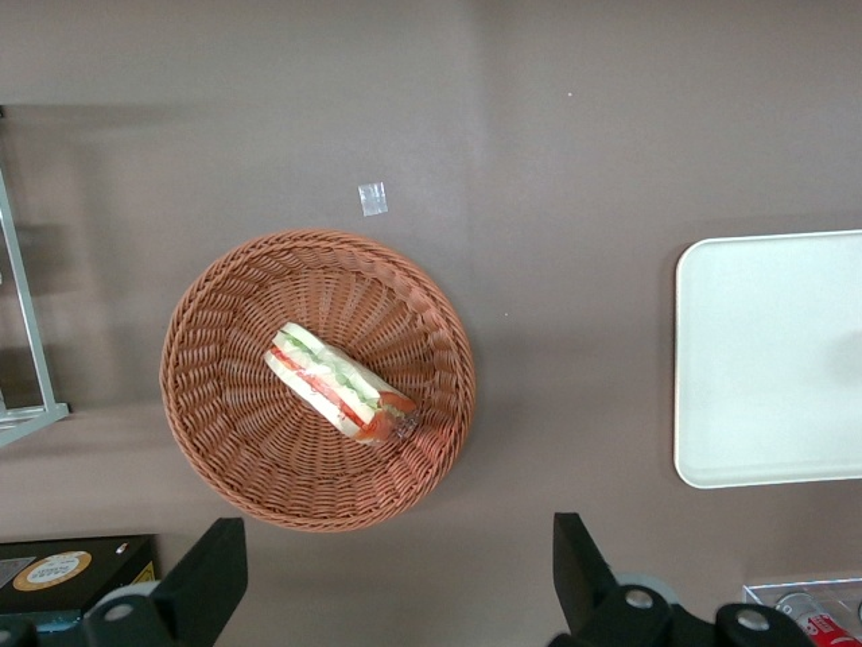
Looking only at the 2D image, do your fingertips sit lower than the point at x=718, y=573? no
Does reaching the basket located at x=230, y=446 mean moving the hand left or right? left
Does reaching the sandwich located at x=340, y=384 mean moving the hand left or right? left
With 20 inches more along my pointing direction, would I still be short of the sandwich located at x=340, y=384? no
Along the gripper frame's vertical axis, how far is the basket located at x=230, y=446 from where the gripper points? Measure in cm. down 12.6
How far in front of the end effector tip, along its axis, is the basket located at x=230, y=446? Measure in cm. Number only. 35.5
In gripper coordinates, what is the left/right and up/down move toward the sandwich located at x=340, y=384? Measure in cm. left 6.7, then down 4.0
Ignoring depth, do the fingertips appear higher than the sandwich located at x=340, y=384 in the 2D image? no
